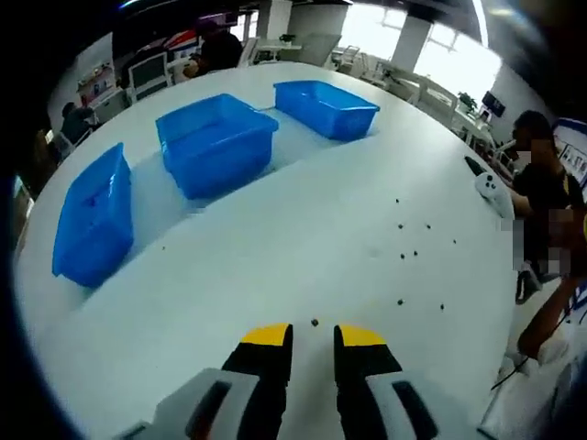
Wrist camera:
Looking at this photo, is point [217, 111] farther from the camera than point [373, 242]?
yep
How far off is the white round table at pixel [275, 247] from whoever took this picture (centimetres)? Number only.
16.2
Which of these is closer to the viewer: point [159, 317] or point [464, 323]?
point [159, 317]
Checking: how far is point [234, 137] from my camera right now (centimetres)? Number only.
15.2
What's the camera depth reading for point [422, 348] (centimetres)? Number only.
13.1
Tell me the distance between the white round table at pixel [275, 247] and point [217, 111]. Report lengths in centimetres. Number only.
25.6
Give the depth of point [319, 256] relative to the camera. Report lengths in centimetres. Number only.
16.4
